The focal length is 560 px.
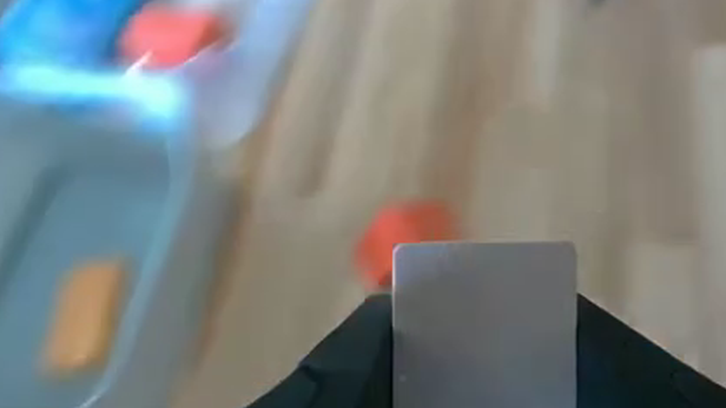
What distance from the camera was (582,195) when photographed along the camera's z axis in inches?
12.38

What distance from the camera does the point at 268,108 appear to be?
0.40m

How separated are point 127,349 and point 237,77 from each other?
221 mm

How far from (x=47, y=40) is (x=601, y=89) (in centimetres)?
35.0

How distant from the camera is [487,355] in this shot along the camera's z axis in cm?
8.4

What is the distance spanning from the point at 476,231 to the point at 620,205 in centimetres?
8.3

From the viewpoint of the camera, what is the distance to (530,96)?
0.36 m

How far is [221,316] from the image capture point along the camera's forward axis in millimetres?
326

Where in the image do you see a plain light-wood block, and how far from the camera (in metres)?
[485, 335], 0.085 metres

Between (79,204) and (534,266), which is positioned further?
(79,204)

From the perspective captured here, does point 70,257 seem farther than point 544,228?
Yes

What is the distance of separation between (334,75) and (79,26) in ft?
0.57

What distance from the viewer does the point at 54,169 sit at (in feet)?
1.26

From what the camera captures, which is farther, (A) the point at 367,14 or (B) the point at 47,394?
(A) the point at 367,14

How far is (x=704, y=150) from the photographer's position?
311 millimetres

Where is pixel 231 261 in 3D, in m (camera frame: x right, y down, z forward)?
(-0.077, 0.034, 0.343)

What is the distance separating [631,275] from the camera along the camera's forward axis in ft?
0.94

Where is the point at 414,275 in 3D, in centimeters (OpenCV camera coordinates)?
(0.8, 1.1, 8.8)
